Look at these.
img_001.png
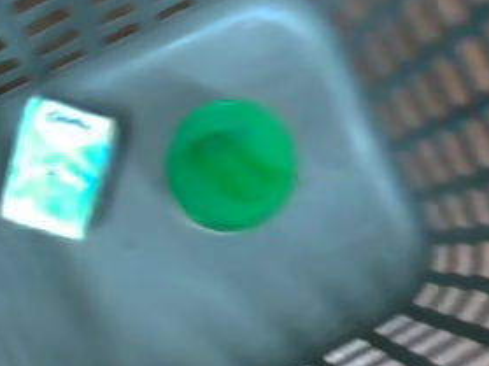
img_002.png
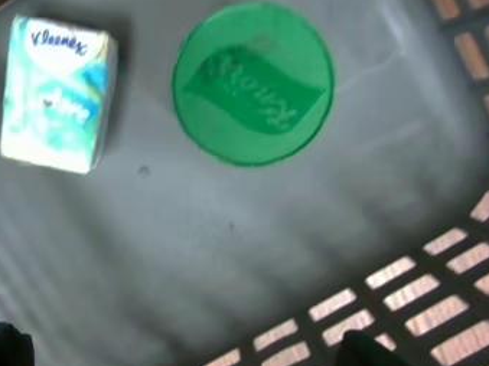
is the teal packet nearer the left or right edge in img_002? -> Left
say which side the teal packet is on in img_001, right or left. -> Left
